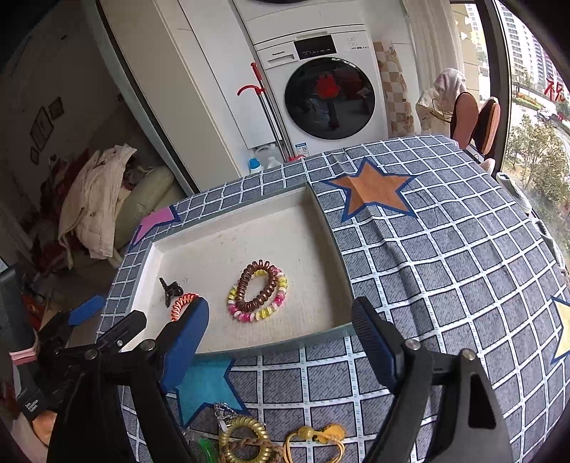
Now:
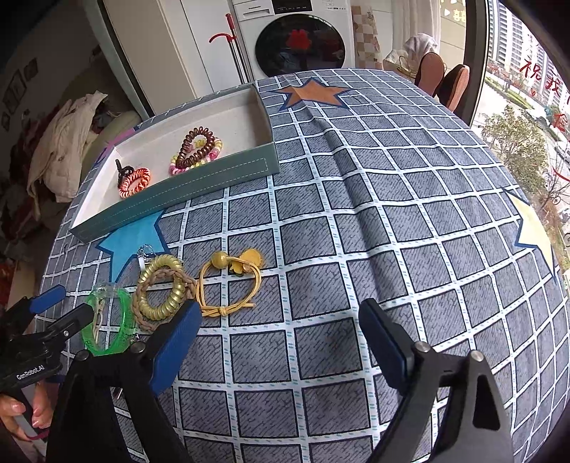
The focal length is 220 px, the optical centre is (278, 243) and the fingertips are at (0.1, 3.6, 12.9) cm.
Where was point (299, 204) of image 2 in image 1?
[378, 378]
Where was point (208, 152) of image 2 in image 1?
[273, 293]
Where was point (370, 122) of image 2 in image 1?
[441, 240]
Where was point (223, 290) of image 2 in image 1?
[308, 453]
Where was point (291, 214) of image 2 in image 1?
[371, 388]
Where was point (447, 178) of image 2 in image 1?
[508, 311]
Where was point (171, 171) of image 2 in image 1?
[232, 312]
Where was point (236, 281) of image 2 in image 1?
[320, 447]
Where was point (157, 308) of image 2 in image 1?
[245, 460]
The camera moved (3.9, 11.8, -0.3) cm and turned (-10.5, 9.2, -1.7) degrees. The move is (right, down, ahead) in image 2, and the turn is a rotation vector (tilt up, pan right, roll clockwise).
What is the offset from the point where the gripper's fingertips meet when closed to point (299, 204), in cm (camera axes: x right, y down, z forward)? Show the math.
Same point in image 1: (378, 378)
Lens distortion: too large to triangulate
Depth ≈ 17.9 cm
Right of the camera = (x − centre x) × depth / focal length = (299 − 278) × 17.9 / 220 = 1.7 cm
Down from the camera = (y − centre y) × depth / focal length = (204 − 243) × 17.9 / 220 = -3.2 cm
From the fingertips = (right, down, depth) − fingertips = (1.7, -3.2, 17.9) − (0.1, 3.6, 12.9) = (1.6, -6.8, 5.0) cm
Would closing now pinch that exact spot? no
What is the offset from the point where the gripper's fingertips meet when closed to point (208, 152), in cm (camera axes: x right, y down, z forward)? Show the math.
Same point in image 1: (273, 293)
Lens distortion: too large to triangulate
Depth ≈ 23.8 cm
Right of the camera ≈ -8.4 cm
Down from the camera ≈ -11.0 cm
From the fingertips = (right, down, depth) − fingertips = (-8.4, -11.0, 23.8) − (0.1, 3.6, 12.9) = (-8.5, -14.6, 10.9) cm
Would closing now pinch that exact spot? no
